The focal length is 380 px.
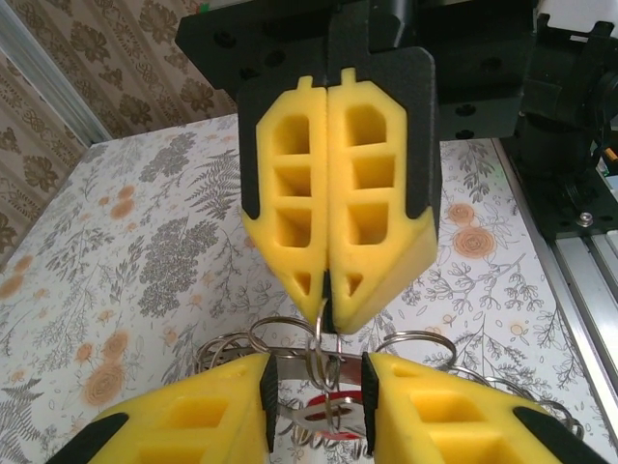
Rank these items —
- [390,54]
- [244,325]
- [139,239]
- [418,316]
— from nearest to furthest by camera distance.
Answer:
1. [390,54]
2. [418,316]
3. [244,325]
4. [139,239]

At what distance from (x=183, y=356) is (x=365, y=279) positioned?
13.29 inches

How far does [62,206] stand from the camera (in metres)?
0.628

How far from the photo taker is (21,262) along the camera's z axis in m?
0.554

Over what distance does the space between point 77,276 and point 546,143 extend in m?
0.576

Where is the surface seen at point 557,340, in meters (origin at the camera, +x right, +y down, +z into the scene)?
(0.196, 0.086, 0.297)

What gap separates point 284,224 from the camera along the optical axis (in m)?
0.103

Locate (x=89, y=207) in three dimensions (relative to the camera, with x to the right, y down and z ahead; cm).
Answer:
(-36.0, -4.1, 60.3)

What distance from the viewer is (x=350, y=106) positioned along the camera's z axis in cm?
9.3

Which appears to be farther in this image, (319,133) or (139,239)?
(139,239)

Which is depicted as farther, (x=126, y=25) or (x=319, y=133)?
(x=126, y=25)

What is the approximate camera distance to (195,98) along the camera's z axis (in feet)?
2.384

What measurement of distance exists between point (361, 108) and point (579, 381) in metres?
0.296

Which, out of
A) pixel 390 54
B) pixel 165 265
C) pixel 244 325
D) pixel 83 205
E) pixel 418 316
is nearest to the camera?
pixel 390 54

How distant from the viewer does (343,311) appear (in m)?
0.094

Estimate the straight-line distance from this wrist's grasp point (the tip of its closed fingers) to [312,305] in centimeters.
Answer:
1.6

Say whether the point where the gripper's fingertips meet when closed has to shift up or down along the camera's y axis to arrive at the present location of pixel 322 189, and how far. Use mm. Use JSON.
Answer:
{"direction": "up", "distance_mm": 45}

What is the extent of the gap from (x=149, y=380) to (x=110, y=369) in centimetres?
5.4

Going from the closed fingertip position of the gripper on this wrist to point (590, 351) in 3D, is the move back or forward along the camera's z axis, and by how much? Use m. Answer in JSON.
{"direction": "forward", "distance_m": 0.194}

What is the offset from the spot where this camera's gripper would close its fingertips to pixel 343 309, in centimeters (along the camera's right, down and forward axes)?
(0.6, -1.5, 0.1)

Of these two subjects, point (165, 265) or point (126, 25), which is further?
point (126, 25)

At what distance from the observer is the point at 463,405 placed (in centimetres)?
6.8

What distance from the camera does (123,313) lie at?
0.436 meters

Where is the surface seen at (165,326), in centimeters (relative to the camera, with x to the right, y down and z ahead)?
(-16.0, 10.2, 40.7)

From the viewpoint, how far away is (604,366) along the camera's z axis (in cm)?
27.9

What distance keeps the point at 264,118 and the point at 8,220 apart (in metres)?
0.711

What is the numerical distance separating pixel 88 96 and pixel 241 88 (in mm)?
796
